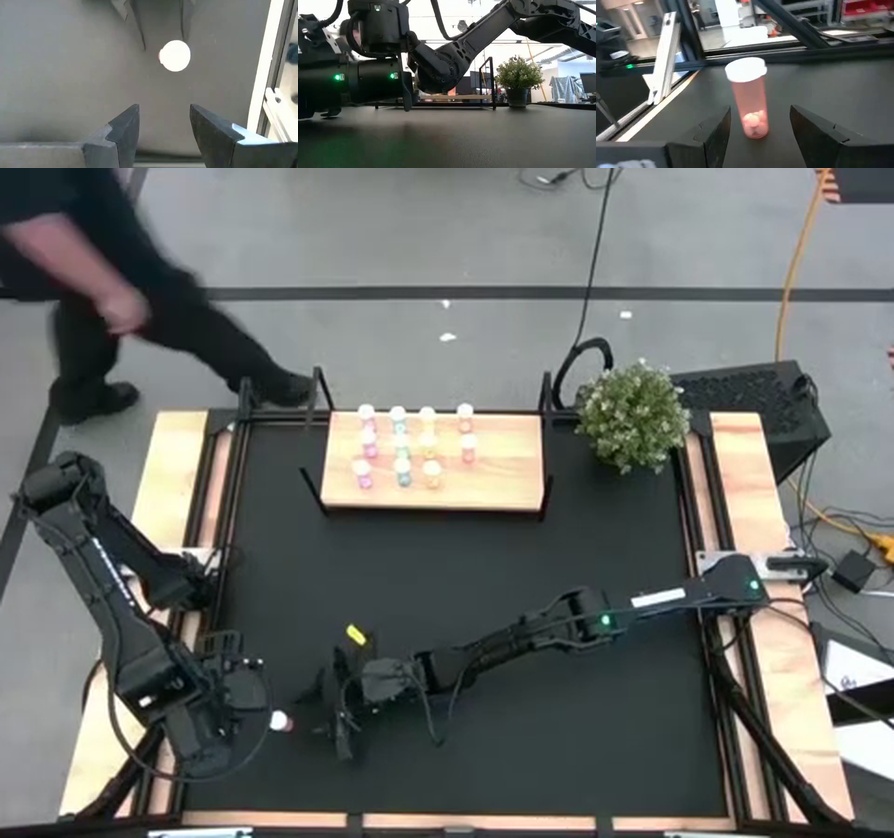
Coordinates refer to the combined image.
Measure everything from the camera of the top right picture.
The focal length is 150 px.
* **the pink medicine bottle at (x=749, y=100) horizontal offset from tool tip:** 0.3 inches left
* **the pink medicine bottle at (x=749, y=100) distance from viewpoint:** 4.2 inches
